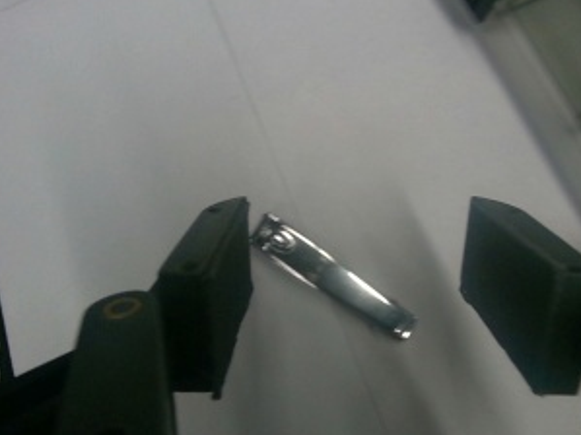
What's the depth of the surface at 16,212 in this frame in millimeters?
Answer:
161 mm.
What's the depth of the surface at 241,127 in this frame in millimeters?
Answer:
151 mm.
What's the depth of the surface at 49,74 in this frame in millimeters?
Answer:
171 mm.
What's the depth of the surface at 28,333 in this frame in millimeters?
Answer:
151 mm.
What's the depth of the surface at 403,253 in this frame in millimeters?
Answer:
133 mm.
